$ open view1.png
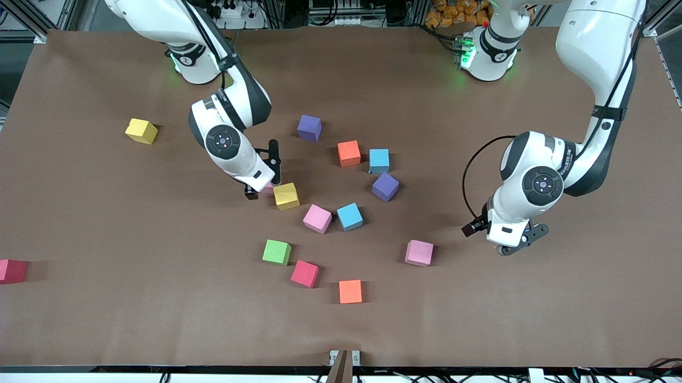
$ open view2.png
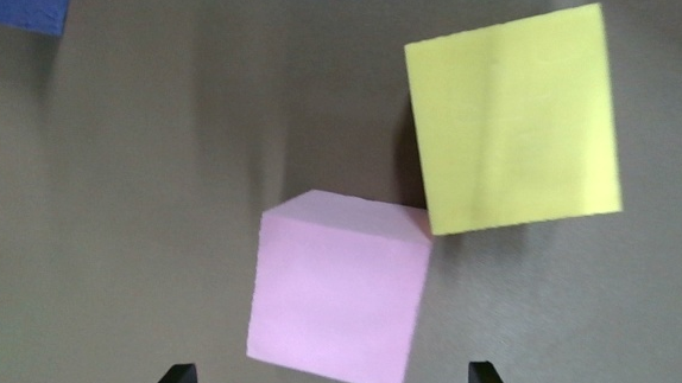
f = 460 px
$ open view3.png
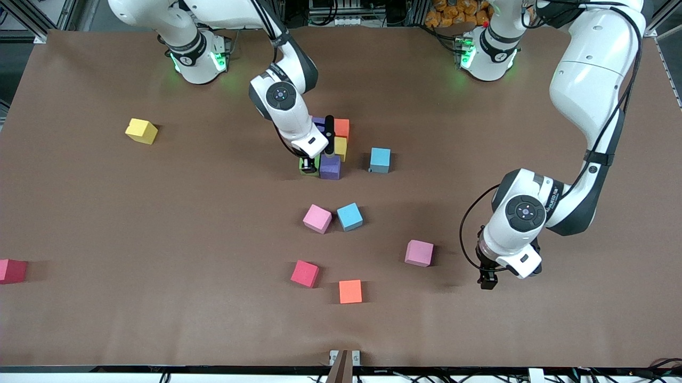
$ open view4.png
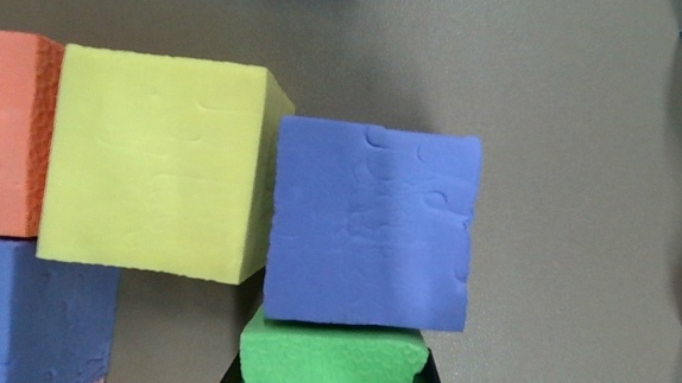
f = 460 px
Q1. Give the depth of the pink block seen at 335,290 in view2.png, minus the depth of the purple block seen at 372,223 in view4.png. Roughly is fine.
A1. 30 mm

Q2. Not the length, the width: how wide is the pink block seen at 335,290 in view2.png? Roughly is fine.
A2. 59 mm

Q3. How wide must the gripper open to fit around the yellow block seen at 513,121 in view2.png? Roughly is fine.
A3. 59 mm

